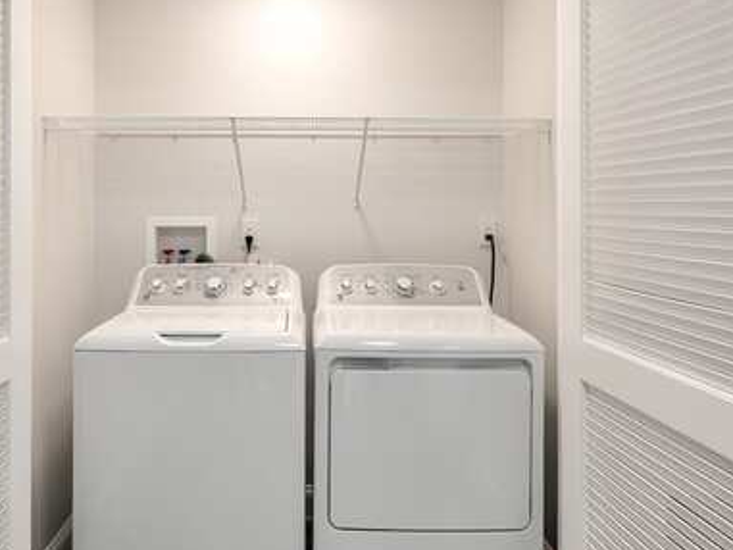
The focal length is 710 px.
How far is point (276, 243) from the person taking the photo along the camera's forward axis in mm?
2904

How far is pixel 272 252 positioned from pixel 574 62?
4.76 feet

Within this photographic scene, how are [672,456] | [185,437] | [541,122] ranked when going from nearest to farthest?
[672,456] < [185,437] < [541,122]

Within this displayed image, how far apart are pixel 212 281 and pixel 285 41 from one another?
1073mm

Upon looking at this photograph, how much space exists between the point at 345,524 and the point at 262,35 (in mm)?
1930

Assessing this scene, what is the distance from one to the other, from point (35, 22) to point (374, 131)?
1.30 m

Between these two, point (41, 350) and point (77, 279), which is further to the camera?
point (77, 279)

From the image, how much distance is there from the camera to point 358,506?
200 cm

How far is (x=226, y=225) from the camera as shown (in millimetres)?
2879

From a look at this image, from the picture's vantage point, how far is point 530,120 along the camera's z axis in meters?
2.53

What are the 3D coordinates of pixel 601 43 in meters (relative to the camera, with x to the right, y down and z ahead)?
(0.54, -0.54, 1.74)

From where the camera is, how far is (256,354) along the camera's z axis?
6.41 feet

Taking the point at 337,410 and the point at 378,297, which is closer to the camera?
the point at 337,410

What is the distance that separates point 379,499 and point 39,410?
113 cm

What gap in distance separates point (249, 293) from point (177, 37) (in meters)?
1.13

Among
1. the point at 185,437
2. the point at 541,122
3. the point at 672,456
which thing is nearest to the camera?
the point at 672,456

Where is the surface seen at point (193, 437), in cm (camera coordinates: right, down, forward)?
(-48, 45, 193)

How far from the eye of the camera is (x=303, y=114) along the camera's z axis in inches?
114

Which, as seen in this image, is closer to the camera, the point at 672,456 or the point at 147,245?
the point at 672,456

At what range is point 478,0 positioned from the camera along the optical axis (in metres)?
2.97

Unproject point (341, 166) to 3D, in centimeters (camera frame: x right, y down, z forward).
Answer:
(-11, -44, 294)

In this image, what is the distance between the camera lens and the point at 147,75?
2.84m

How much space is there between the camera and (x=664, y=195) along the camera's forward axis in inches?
57.4
